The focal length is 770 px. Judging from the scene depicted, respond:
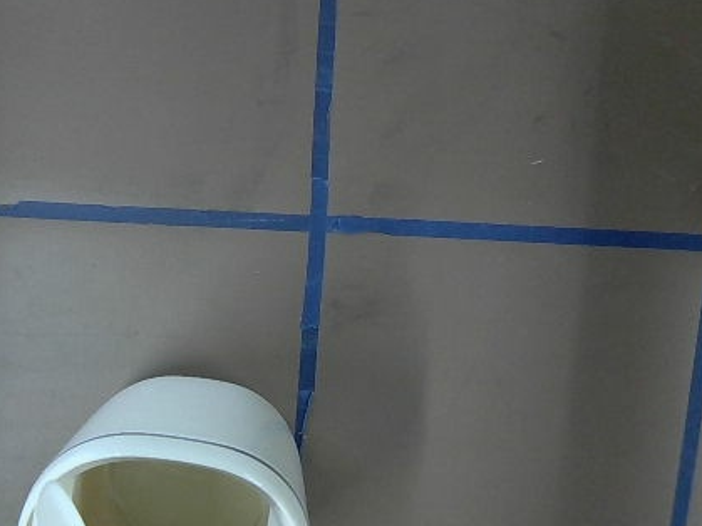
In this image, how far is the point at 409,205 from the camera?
1.480 feet

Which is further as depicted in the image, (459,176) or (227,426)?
(459,176)

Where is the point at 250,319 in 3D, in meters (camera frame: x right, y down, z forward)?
(-0.059, 0.033, 0.454)

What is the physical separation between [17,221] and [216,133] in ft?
0.41

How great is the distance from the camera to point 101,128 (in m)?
0.43

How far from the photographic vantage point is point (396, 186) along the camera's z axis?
44.9cm

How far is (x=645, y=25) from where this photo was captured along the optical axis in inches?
17.60

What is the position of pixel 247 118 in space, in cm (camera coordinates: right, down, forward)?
(-5.9, -8.2, 43.7)

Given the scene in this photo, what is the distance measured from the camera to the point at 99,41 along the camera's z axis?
424 mm

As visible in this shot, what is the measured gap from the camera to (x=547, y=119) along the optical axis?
17.72 inches

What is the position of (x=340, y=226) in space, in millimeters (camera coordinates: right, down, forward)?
(-6, -21, 450)

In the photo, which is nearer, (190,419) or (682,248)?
(190,419)

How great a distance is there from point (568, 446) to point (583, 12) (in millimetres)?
254

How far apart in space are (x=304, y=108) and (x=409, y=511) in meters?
0.25

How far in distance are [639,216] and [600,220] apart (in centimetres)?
2.2

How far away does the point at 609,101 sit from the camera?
0.45 meters

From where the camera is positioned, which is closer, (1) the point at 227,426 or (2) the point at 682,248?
(1) the point at 227,426

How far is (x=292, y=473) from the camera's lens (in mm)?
371

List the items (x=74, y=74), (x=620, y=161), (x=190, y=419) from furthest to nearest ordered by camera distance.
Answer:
(x=620, y=161), (x=74, y=74), (x=190, y=419)

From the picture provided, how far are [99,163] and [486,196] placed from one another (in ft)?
0.73

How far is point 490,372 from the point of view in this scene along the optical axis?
469 millimetres

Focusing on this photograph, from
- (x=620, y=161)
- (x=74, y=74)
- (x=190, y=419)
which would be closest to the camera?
(x=190, y=419)

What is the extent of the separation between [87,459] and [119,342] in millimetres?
141
